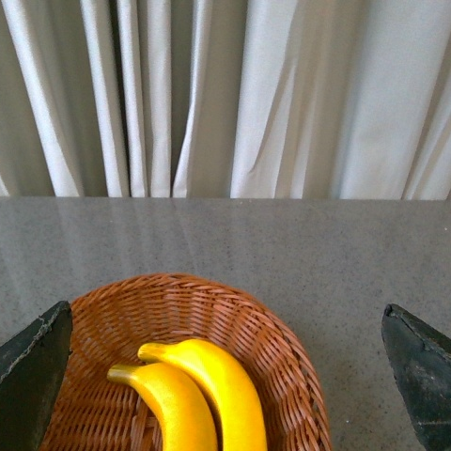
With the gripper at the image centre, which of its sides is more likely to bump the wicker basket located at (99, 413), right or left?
Left.
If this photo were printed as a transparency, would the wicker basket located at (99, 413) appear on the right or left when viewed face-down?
Right.
